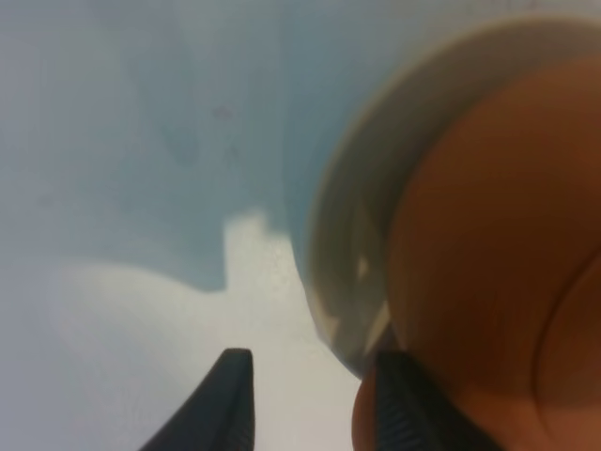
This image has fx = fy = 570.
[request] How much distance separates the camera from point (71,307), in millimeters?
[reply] 150 mm.
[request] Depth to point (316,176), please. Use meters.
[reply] 0.147 m.
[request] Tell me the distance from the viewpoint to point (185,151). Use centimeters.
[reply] 14.0 cm.
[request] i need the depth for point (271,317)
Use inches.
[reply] 6.3 in.
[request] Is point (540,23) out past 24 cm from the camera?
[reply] No.
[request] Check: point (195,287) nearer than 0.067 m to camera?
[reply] No.
